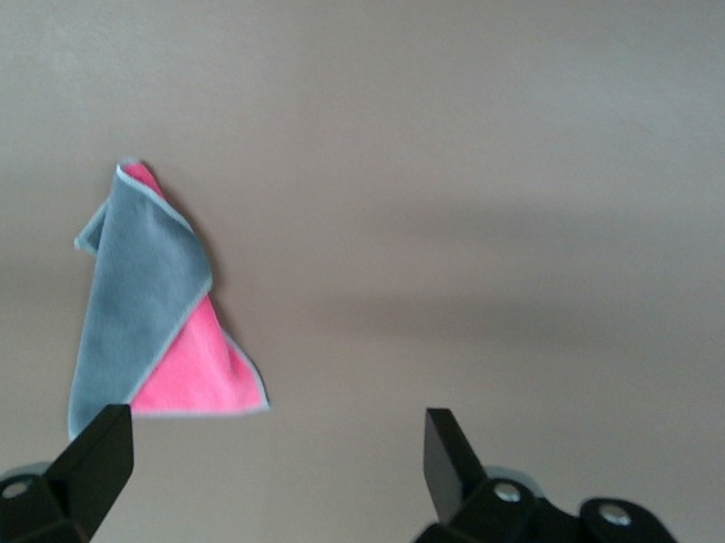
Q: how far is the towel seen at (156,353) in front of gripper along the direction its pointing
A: That'd be 27.1 cm.
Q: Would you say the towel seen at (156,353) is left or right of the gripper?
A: Left for the towel seen at (156,353).
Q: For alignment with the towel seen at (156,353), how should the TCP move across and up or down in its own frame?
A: It's 12.8 cm left and 7.6 cm down.
